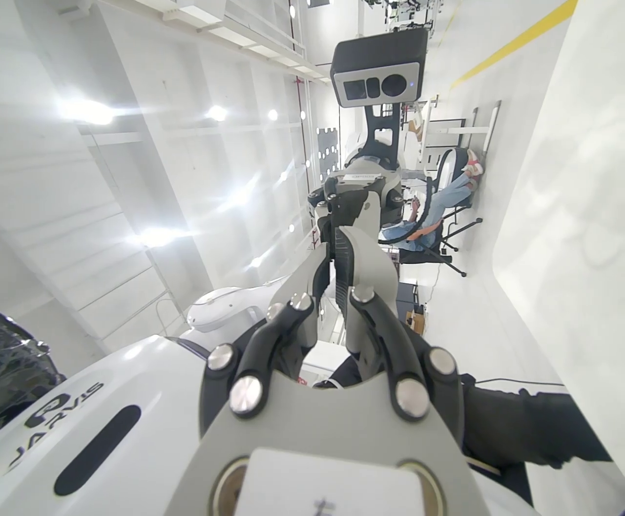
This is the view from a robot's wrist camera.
point (581, 201) distance from lens = 24.4 cm
point (560, 246) distance from lens = 26.7 cm
depth to point (498, 69) = 220.5 cm
estimated depth of point (399, 442) = 5.1 cm
point (92, 441) depth from viewpoint = 22.3 cm
Euclidean distance point (522, 139) to point (463, 183) = 74.9 cm
farther of point (463, 183) and point (522, 139) = Point (463, 183)
